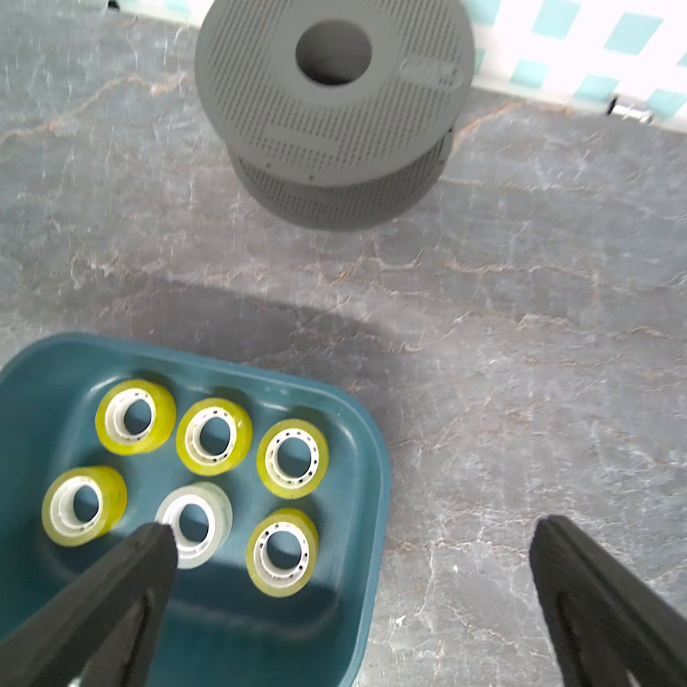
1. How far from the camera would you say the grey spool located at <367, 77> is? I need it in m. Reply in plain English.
The grey spool sits about 0.268 m away.
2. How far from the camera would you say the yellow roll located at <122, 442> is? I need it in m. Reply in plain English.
The yellow roll located at <122, 442> sits about 0.269 m away.
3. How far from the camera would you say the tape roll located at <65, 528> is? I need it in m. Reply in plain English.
The tape roll located at <65, 528> sits about 0.259 m away.
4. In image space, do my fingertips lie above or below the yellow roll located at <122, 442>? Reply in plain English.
The fingertips appear below the yellow roll located at <122, 442> in the image.
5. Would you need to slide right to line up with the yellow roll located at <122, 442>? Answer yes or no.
no
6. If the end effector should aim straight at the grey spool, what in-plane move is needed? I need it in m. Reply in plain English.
Move the gripper 0.007 m right and 0.117 m up.
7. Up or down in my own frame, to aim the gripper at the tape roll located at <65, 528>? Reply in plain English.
In the tool frame, pointing straight at the tape roll located at <65, 528> requires the gripper to move down.
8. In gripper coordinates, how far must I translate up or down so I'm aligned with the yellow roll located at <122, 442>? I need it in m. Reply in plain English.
The up/down offset of the yellow roll located at <122, 442> from the tool axis, in gripper coordinates, is 0.096 m down.
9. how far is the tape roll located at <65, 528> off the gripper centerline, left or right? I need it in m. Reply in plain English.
Roughly 0.196 m left for the tape roll located at <65, 528>.
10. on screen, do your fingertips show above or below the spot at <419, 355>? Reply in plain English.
The fingertips appear below the spot at <419, 355> in the photo.
